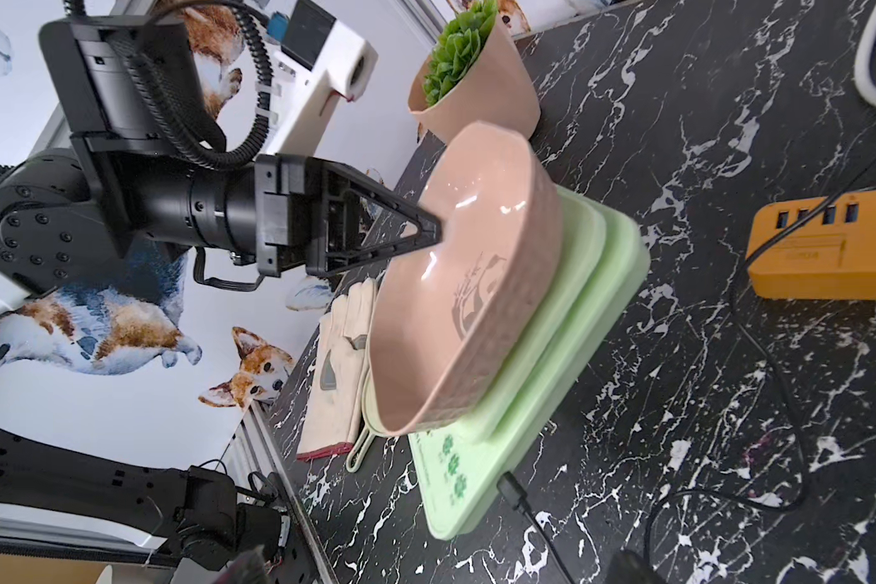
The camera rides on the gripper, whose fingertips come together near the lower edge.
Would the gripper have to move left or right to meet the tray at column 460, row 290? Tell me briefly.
Right, I think.
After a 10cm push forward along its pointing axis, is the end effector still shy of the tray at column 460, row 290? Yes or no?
yes
